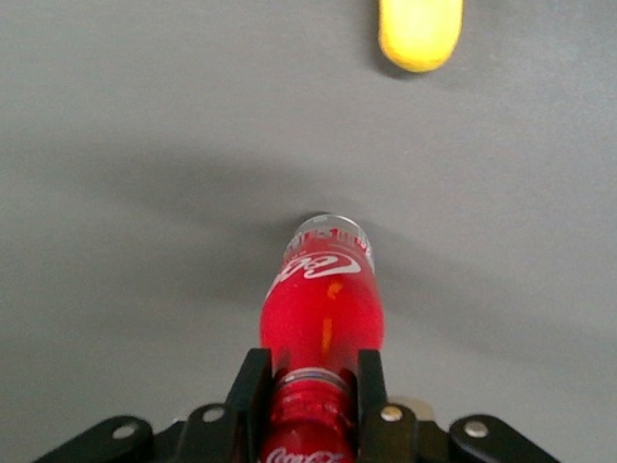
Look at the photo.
Depth to the bottle at column 319, row 312, please. Use centimeters. 16.3 centimeters
Depth to the spot at column 153, row 85, please. Use centimeters. 30.4 centimeters
Depth to the spot at column 606, row 351, please. Use centimeters. 32.3 centimeters
Depth to the spot at column 512, row 76, please. Use centimeters. 28.0 centimeters
Depth to the spot at column 77, row 125, please. Use centimeters. 31.6 centimeters
Depth to the spot at column 117, row 13, please. Use centimeters. 29.5 centimeters
